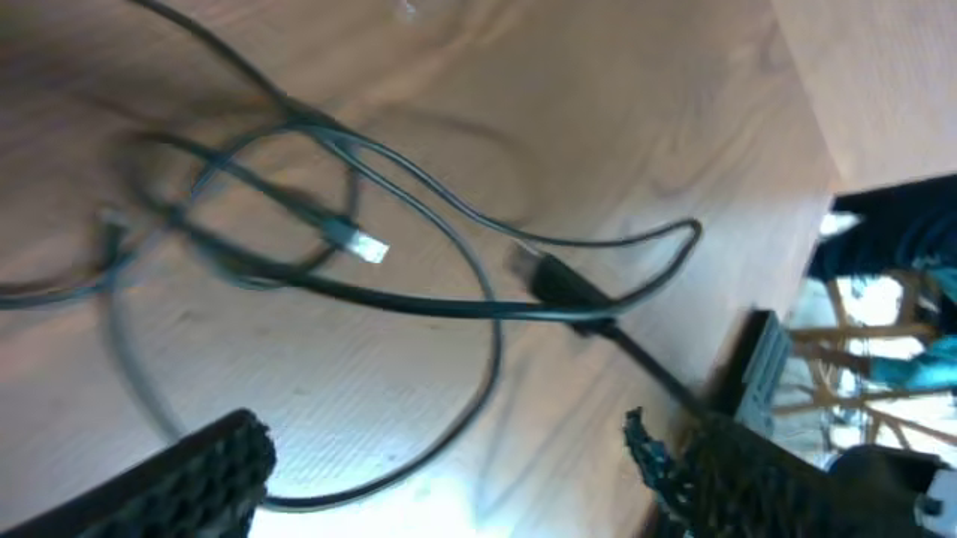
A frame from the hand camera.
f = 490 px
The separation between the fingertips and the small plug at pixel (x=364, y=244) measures 7.8 inches.
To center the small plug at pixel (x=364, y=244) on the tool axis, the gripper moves 2.6 inches to the left and 1.4 inches down.
